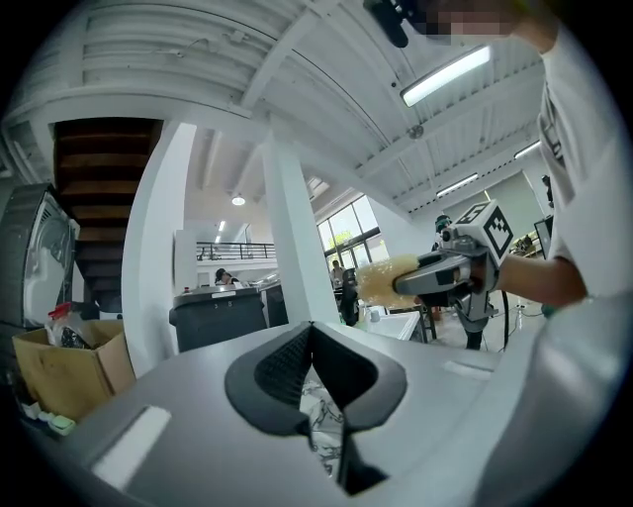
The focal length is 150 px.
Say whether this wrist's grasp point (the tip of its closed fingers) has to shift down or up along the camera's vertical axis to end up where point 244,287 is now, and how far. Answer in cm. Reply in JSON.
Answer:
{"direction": "down", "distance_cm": 16.2}

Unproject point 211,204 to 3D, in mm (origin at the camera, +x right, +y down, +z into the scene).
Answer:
(-2994, -1381, 3793)

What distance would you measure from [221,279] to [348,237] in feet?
17.399

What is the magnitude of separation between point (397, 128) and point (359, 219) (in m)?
4.637

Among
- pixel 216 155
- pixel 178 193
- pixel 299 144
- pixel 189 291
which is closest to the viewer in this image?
pixel 189 291

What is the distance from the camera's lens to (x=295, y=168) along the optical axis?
104.5 centimetres

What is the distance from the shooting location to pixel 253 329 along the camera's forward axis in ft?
2.628

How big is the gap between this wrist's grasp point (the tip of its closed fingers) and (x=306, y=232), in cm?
79.9

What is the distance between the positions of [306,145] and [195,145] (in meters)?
2.393

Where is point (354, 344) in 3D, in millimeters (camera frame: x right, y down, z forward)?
(22, 50, 71)

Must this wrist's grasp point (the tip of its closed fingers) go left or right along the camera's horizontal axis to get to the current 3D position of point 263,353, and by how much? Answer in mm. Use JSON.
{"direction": "left", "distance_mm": 32}

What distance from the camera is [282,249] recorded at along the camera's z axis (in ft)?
2.973

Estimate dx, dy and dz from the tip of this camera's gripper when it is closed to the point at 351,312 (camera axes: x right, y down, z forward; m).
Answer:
(0.519, 0.782, 1.809)

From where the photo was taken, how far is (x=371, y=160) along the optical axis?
2033 millimetres

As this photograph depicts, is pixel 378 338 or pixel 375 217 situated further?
pixel 375 217

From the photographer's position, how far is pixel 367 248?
19.650 ft

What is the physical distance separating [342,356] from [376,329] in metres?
1.291

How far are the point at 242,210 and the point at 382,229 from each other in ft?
16.484

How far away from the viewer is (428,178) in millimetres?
2722

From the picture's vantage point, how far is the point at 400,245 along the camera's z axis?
4.857m

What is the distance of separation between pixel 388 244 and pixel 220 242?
21.537ft

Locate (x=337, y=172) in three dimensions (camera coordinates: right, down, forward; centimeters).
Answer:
(33.7, -107.0, 187.9)

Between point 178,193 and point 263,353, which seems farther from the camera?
point 178,193

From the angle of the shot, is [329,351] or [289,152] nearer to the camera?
[329,351]

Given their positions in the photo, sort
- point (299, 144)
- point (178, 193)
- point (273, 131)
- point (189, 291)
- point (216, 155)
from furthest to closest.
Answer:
point (216, 155) → point (178, 193) → point (299, 144) → point (273, 131) → point (189, 291)

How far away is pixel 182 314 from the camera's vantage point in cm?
58.9

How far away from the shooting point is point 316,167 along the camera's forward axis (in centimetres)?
171.4
